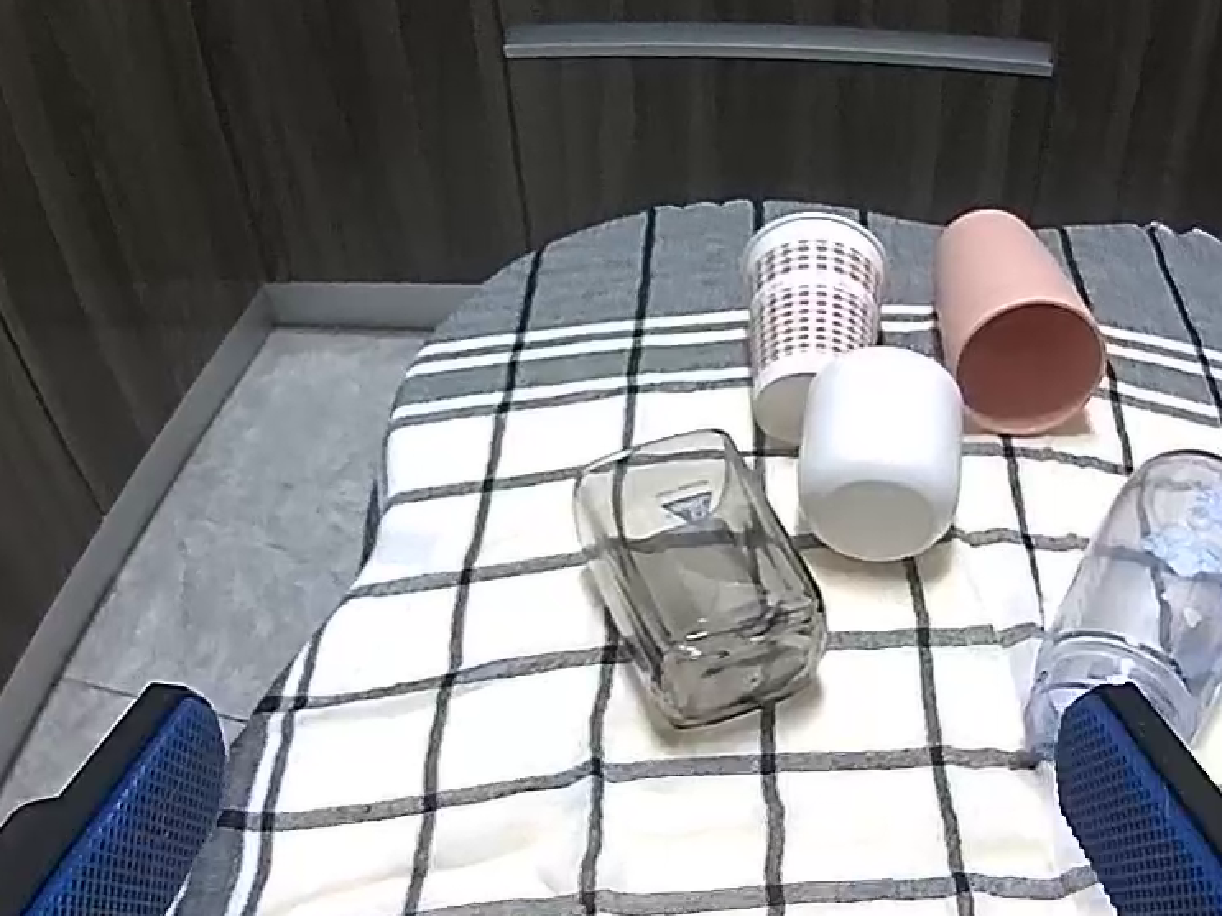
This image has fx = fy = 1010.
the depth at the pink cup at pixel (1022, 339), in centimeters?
46.4 cm
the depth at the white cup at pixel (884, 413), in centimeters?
38.9 cm
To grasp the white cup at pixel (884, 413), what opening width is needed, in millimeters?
64 mm
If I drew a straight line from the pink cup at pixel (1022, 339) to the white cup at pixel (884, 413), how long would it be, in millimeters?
122 mm
